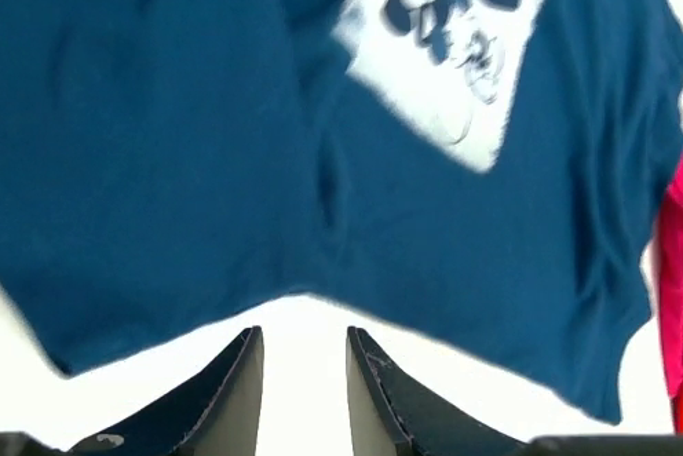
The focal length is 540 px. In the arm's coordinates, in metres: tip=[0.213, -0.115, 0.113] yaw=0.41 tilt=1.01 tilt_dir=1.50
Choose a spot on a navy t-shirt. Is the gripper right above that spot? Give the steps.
Navy t-shirt: at (172, 135)
Where the gripper would land: (169, 310)
Error right in the picture ~ 0.000 m
Error up in the picture ~ 0.072 m
Picture right, in the arm's axes = (cos(yaw), sin(yaw)) = (cos(0.41), sin(0.41)) = (0.917, 0.399)
Picture up, in the arm's axes = (-sin(yaw), cos(yaw)) = (-0.399, 0.917)
Move = error right * picture right + error up * picture up = 0.000 * (0.917, 0.399) + 0.072 * (-0.399, 0.917) = (-0.029, 0.066) m
Goal = tip + move = (0.213, -0.115) + (-0.029, 0.066) = (0.184, -0.049) m
Distance to move = sqrt((-0.029)**2 + 0.066**2) = 0.072 m
Lined up (within 0.02 m)? 0.072 >= 0.02, so no
